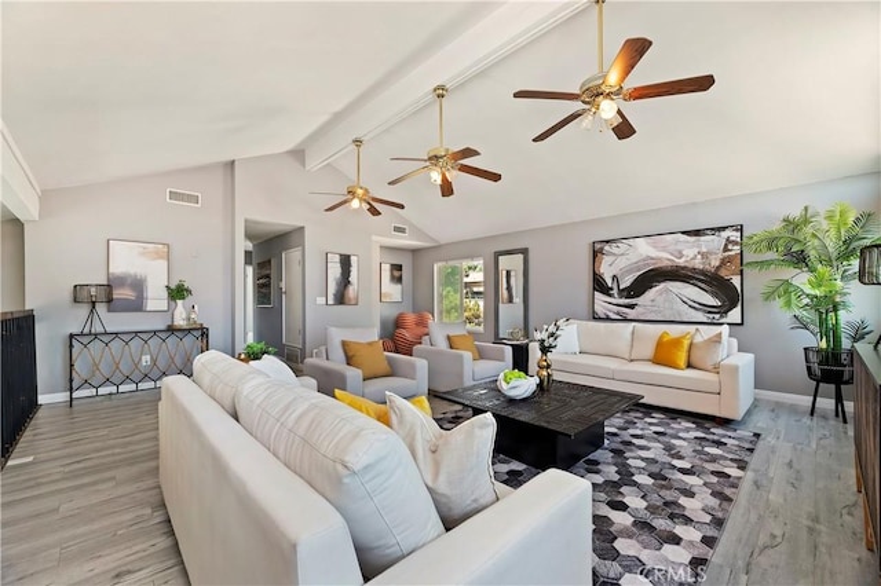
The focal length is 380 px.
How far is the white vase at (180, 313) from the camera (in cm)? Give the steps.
Endpoints: (180, 299), (179, 326)
Physical size ≈ 35.2 cm
Size in pixels = sqrt((180 - 179)^2 + (326 - 299)^2) = 27 px
Distance = focal length * physical size / size in pixels = 380 * 35.2 / 27 = 495.4 cm
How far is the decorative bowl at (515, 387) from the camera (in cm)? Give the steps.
Endpoints: (496, 381), (538, 381)
Physical size ≈ 31.9 cm
Size in pixels = 538 - 496 = 42 px
Distance = focal length * physical size / size in pixels = 380 * 31.9 / 42 = 288.6 cm
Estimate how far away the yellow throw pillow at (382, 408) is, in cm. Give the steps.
Endpoints: (335, 398), (430, 405)
Physical size ≈ 35.9 cm
Size in pixels = sqrt((430 - 335)^2 + (405 - 398)^2) = 95 px
Distance = focal length * physical size / size in pixels = 380 * 35.9 / 95 = 143.6 cm
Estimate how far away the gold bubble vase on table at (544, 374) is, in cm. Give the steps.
Endpoints: (543, 352), (545, 390)
Physical size ≈ 31.9 cm
Size in pixels = sqrt((545 - 543)^2 + (390 - 352)^2) = 38 px
Distance = focal length * physical size / size in pixels = 380 * 31.9 / 38 = 319.0 cm
